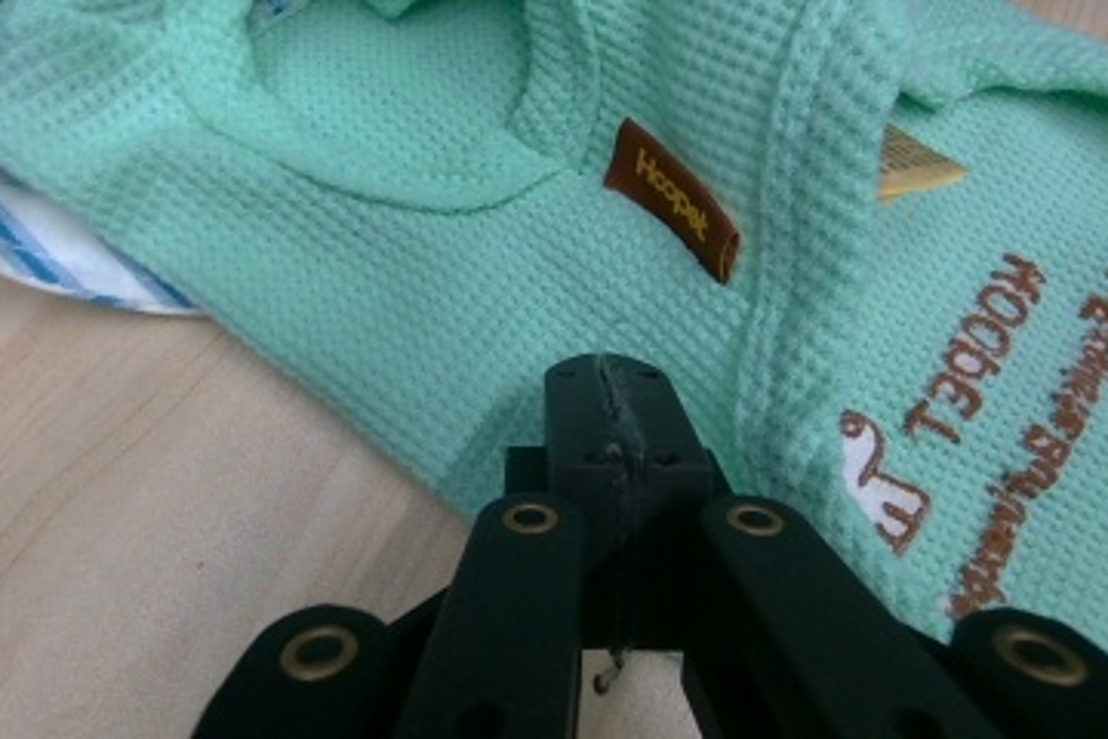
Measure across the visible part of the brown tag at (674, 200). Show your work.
Actual span ≈ 2.7 cm
Opposite edges: (617, 150), (733, 251)
Span in pixels = √((733 − 617)² + (251 − 150)²) = 154 px
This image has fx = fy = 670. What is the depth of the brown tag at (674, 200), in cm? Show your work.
Distance = focal length × actual span / span in pixels = 670 × 2.7 / 154 = 11.7 cm
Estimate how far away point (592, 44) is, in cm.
12.6
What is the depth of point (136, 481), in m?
0.108
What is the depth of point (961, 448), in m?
0.118
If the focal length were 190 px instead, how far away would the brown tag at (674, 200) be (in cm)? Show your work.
Distance = focal length × actual span / span in pixels = 190 × 2.7 / 154 = 3.3 cm
